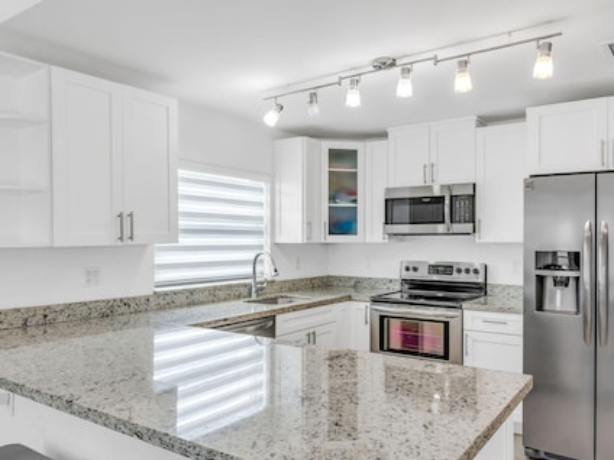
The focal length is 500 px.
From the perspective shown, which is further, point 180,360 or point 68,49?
point 68,49

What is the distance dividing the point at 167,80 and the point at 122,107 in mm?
377

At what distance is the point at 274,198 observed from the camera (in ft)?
14.6

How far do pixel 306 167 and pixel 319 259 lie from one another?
1.09 meters

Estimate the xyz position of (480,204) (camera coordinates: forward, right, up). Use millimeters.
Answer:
(3841, 1358, 198)

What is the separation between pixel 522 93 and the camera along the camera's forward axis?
3.25 meters

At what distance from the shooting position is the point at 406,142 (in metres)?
4.16

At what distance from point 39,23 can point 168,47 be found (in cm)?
57

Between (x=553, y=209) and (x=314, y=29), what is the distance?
1828mm

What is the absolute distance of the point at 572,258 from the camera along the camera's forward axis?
298cm

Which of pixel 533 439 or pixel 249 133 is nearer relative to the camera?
pixel 533 439

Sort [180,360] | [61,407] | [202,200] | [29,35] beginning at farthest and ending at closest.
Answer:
[202,200]
[29,35]
[180,360]
[61,407]

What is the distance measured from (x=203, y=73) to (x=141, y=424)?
7.23 ft

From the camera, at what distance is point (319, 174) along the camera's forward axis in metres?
4.46

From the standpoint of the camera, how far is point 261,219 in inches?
172

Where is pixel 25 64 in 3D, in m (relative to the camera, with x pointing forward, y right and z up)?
(2.48, -1.37, 0.81)

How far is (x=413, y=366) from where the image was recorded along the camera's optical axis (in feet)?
5.79

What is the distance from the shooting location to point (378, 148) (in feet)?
14.5

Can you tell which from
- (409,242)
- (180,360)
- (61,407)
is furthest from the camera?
(409,242)

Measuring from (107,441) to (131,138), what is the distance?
1.78 meters

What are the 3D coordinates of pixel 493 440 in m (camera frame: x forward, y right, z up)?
(1.44, 0.55, -0.62)

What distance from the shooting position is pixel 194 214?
3.73 m
